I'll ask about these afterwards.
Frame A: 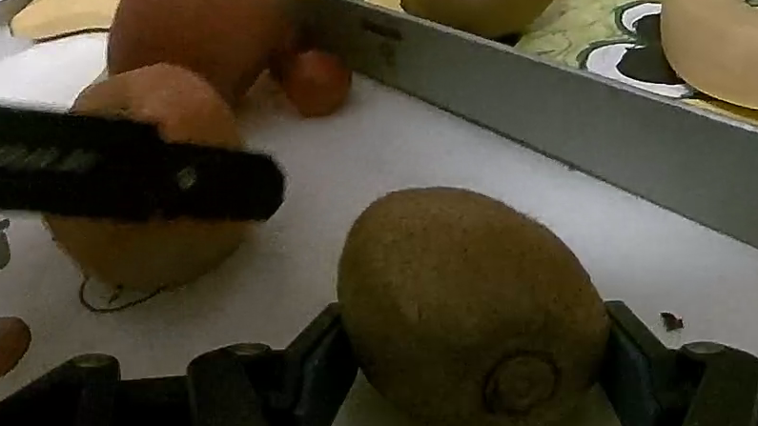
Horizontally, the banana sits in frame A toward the right.
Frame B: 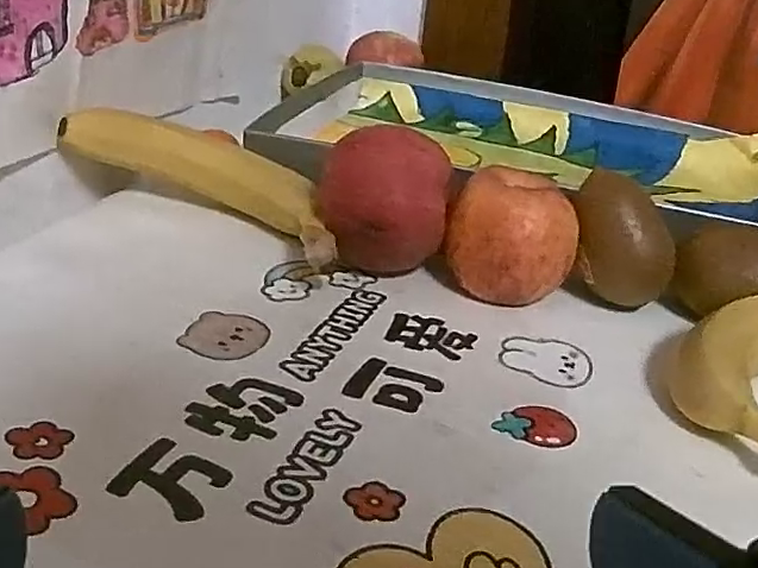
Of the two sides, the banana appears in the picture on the left.
